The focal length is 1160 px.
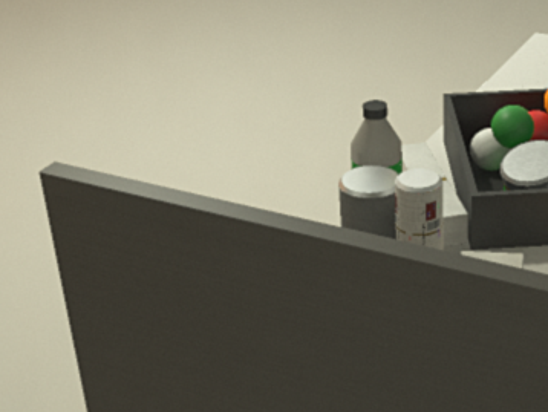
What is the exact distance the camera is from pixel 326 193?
293.5 centimetres

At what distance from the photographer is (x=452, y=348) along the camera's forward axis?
32.83 inches

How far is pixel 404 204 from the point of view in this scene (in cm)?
127.4

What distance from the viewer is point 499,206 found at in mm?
1362

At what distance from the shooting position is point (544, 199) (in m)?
1.357

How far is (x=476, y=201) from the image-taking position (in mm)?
1359

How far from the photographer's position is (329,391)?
92.0 centimetres
